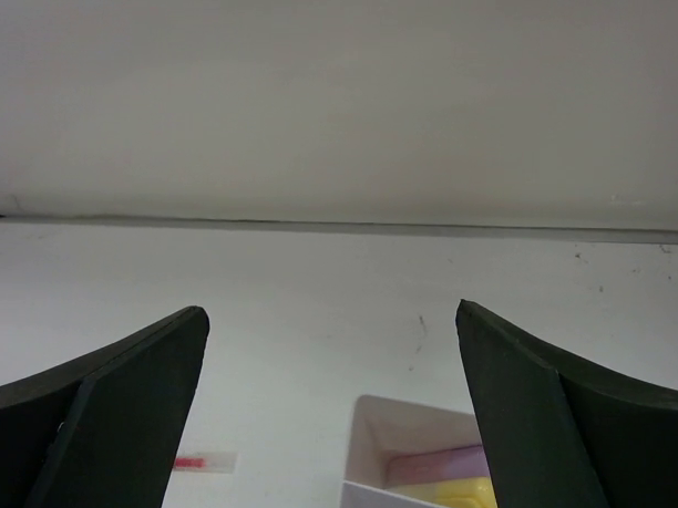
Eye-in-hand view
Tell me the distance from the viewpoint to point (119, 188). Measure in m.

About 0.661 m from the camera.

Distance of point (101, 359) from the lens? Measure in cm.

Its depth is about 9.8 cm.

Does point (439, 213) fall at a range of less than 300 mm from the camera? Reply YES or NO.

NO

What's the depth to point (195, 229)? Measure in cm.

Around 63.0 cm.

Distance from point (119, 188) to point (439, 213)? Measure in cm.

Looks like 47.4 cm.

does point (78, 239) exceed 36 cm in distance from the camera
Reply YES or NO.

YES

